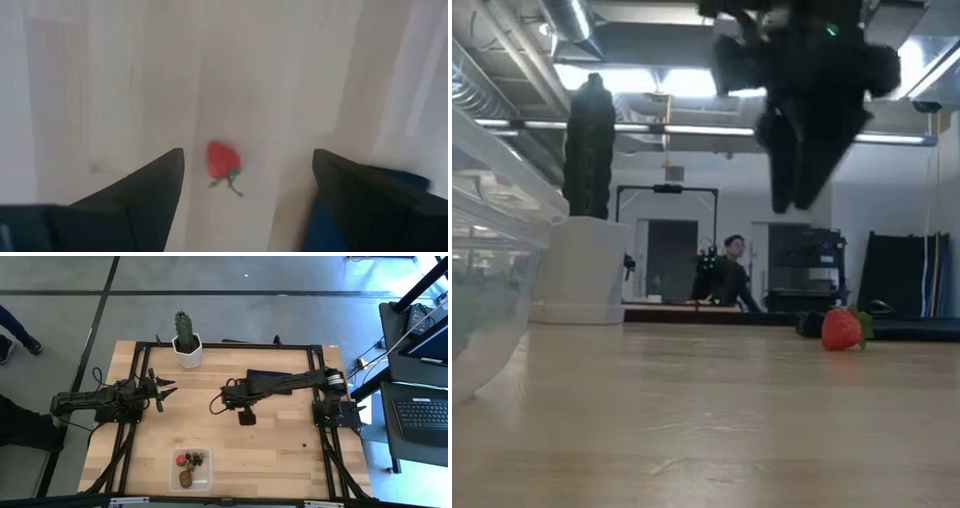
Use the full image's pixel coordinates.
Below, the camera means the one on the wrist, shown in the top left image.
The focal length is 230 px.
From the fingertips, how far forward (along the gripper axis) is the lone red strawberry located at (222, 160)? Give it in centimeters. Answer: 7.9
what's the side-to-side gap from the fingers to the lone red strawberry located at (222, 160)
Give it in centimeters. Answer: left by 1.1
